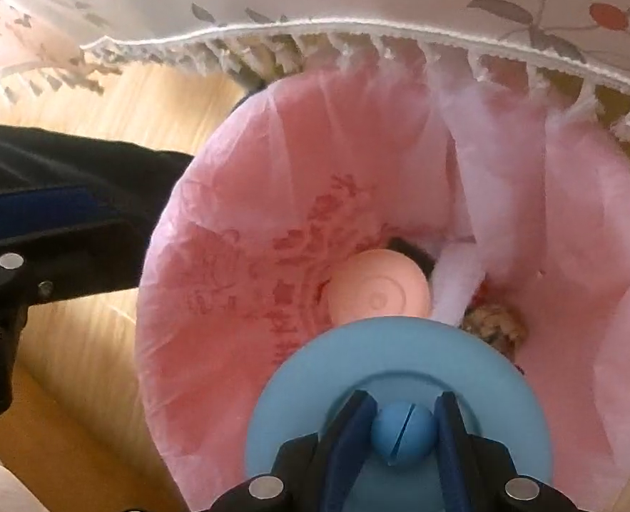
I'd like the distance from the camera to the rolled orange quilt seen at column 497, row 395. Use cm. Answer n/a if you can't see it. n/a
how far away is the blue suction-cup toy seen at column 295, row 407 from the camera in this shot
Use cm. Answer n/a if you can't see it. 12
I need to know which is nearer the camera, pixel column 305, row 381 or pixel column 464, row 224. pixel column 305, row 381
